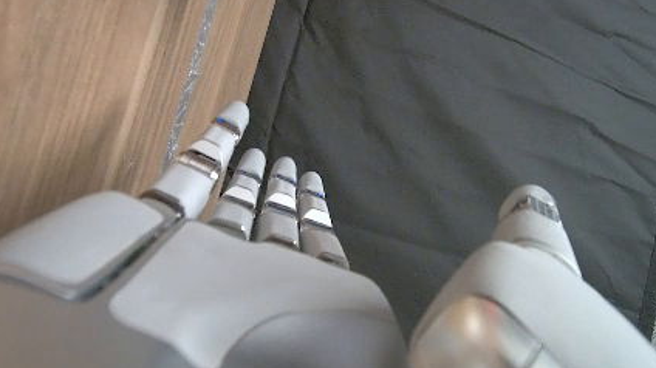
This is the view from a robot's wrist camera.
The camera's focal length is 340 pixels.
Estimate the camera's range to the spot at pixel (126, 136). A rough figure will do.
Answer:
21cm
Checking: how far is the spot at pixel (143, 93) from my camera right now? A rough figure will do.
Answer:
21cm
Tell me whether the spot at pixel (130, 110) is closer to the camera than the spot at pixel (416, 232). Answer yes or no.
Answer:
yes
Does the spot at pixel (635, 229) or the spot at pixel (95, 146) sit farther from the camera?
Answer:
the spot at pixel (635, 229)
